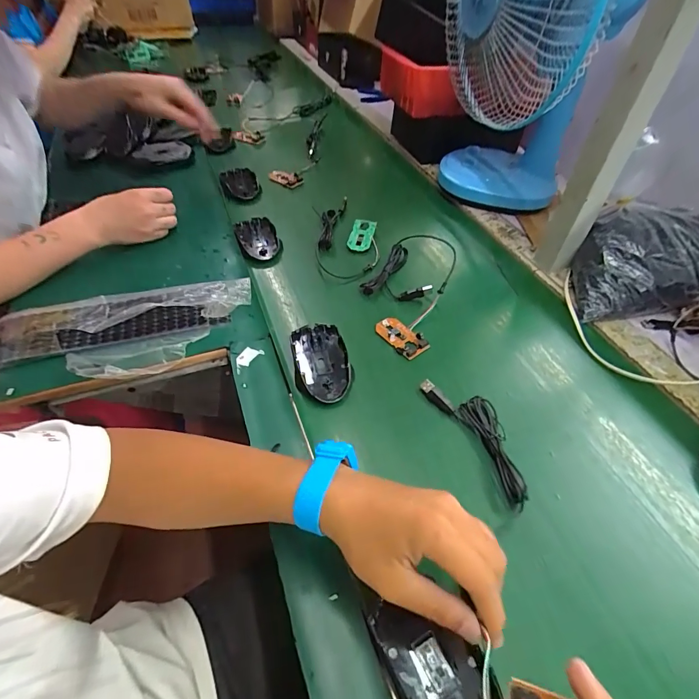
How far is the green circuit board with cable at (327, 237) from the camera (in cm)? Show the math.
Edge pixels: (322, 213), (364, 275)
Physical size ≈ 12.1 cm
Size in pixels = √((364 - 322)² + (275 - 213)²) = 75 px
Focal length ≈ 400 px
Distance = focal length · physical size / size in pixels = 400 · 12.1 / 75 = 64.5 cm
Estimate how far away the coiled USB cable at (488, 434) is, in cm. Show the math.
Edge pixels: (425, 379), (524, 505)
Physical size ≈ 16.3 cm
Size in pixels = √((524 - 425)² + (505 - 379)²) = 160 px
Distance = focal length · physical size / size in pixels = 400 · 16.3 / 160 = 40.8 cm
